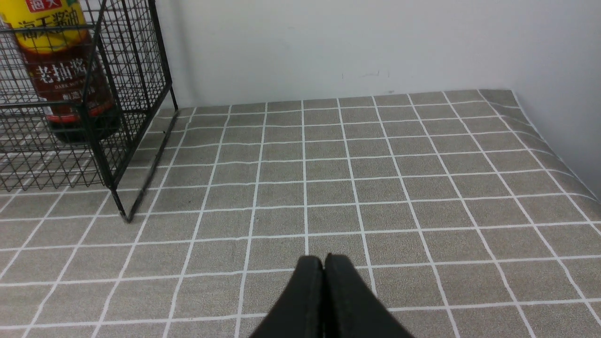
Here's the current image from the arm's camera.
more remote of pixel (569, 59) and pixel (366, 213) = pixel (569, 59)
depth of pixel (579, 15) = 20.9 inches
range to pixel (532, 271) = 12.9 inches
measured distance pixel (290, 22) to pixel (11, 311) = 16.3 inches
pixel (371, 124) depth estimate = 20.8 inches
measured depth of pixel (290, 22) = 21.0 inches
pixel (11, 311) depth estimate = 12.3 inches
Euclidean distance pixel (579, 15) to pixel (366, 213) = 15.6 inches
